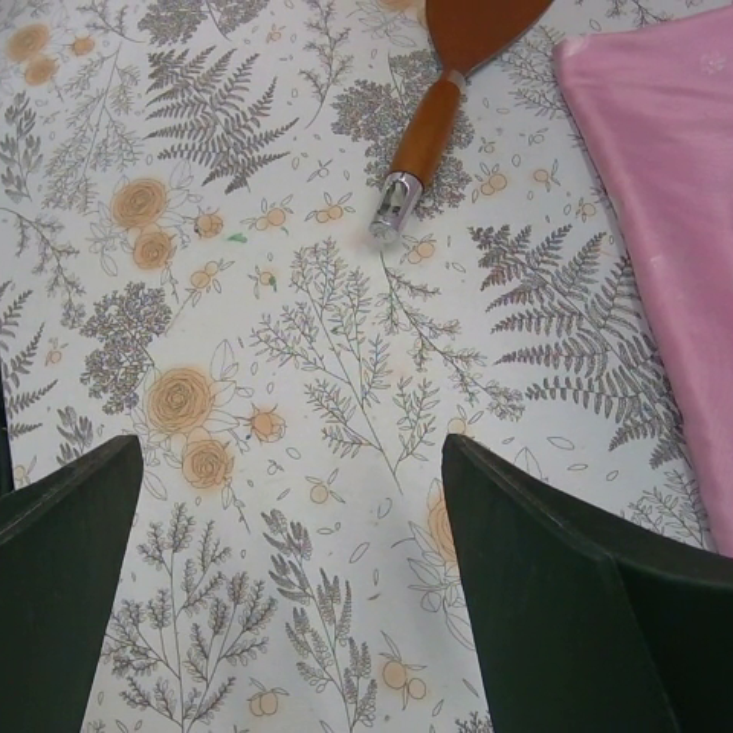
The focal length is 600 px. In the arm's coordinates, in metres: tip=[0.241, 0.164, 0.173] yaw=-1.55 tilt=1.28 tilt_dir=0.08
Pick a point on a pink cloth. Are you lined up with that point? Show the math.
Pink cloth: at (677, 103)
Where the gripper would land if lowered straight down: (358, 537)
Offset right in the picture: about 0.189 m
Offset up in the picture: about 0.227 m
Picture right, in the arm's axes = (cos(yaw), sin(yaw)) = (cos(-1.55), sin(-1.55)) = (0.021, -1.000)
Picture up, in the arm's axes = (-sin(yaw), cos(yaw)) = (1.000, 0.021)
Move = offset right * picture right + offset up * picture up = 0.189 * (0.021, -1.000) + 0.227 * (1.000, 0.021) = (0.231, -0.184) m
Goal = tip + move = (0.241, 0.164) + (0.231, -0.184) = (0.472, -0.020) m
Length of the move = sqrt(0.231^2 + (-0.184)^2) = 0.295 m
Lined up (within 0.02 m)? 0.295 >= 0.02, so no
